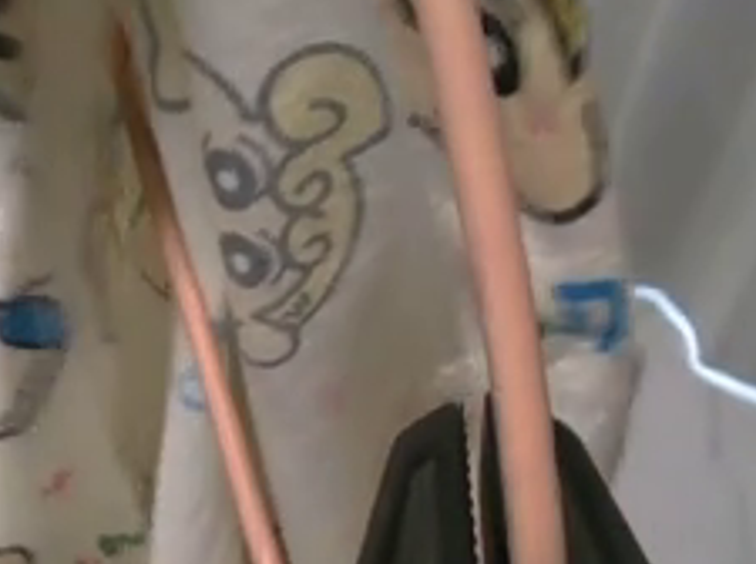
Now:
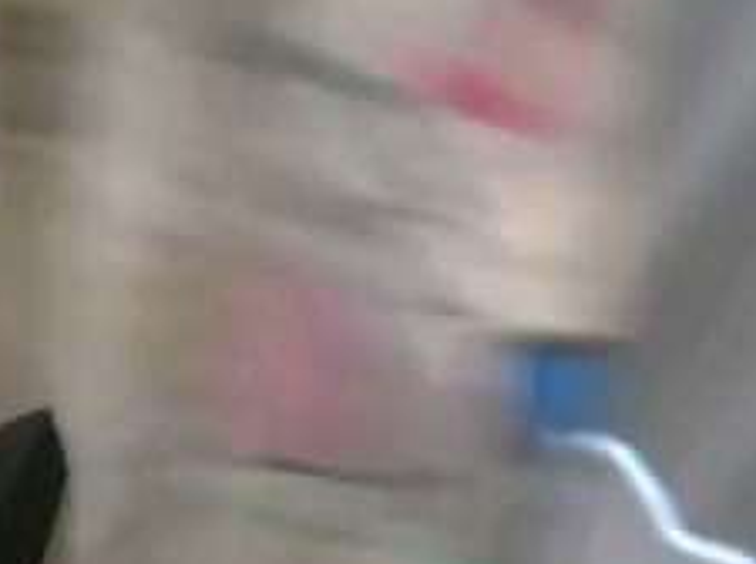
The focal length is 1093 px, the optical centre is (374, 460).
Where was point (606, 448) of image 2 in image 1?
out of view
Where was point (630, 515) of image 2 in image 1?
out of view
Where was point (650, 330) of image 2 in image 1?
out of view
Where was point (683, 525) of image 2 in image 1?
out of view
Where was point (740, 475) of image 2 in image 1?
out of view
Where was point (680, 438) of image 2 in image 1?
out of view
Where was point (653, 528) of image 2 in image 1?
out of view
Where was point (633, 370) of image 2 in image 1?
out of view
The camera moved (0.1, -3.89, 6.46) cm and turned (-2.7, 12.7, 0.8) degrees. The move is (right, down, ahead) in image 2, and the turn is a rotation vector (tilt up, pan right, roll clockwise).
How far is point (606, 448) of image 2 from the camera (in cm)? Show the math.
In image 1: out of view, so can't triangulate
Depth by eye ~ 146.8 cm
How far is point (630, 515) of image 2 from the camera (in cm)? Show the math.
In image 1: out of view, so can't triangulate
Depth by eye ~ 142.8 cm
